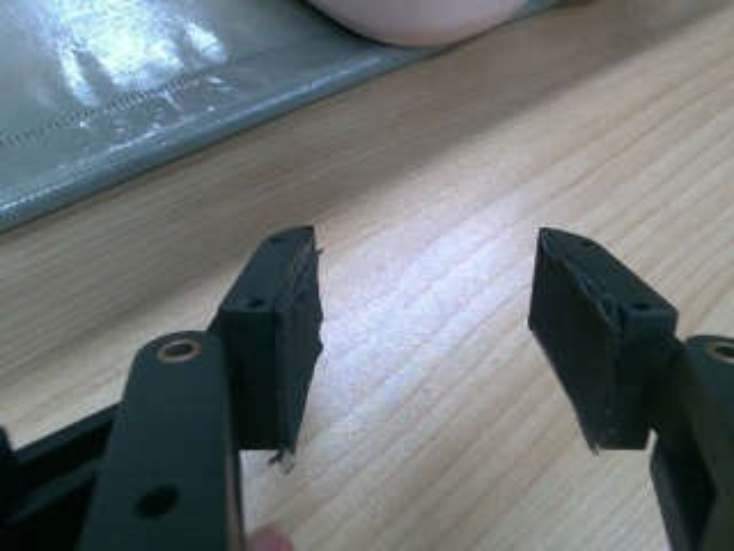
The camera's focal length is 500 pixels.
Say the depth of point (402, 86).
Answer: 19.4 cm
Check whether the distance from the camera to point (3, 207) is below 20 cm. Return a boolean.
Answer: true
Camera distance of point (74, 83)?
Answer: 17.0 cm
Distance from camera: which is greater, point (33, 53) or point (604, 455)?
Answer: point (33, 53)
